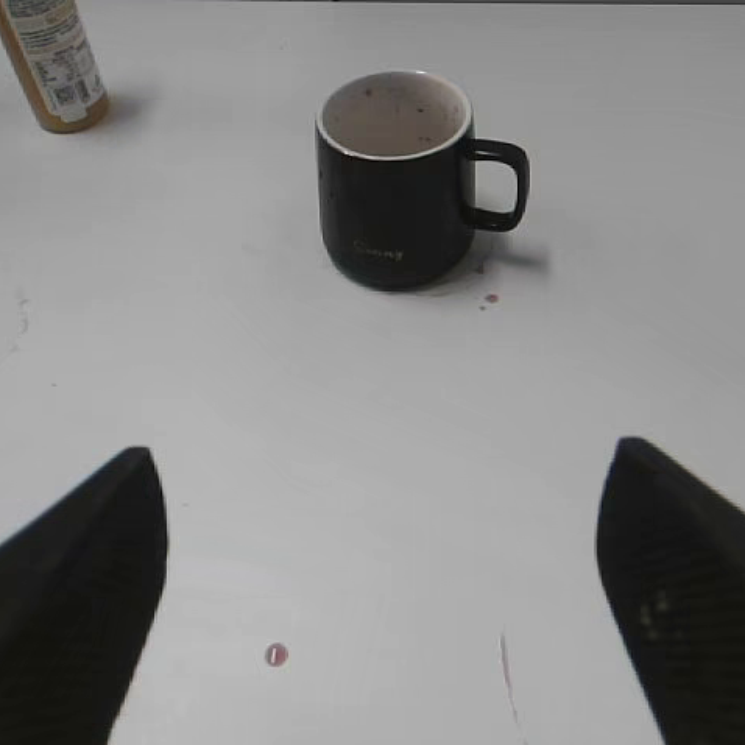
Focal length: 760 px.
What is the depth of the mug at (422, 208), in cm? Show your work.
True size ≈ 11.4 cm
Opposite edges: (422, 72), (422, 284)
Size in pixels = 284 − 72 = 212 px
Distance from the camera = focal length × true size ÷ size in pixels = 760 × 11.4 ÷ 212 = 40.9 cm
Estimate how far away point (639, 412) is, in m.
0.379
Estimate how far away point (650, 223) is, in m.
0.463
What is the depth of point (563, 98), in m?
0.545
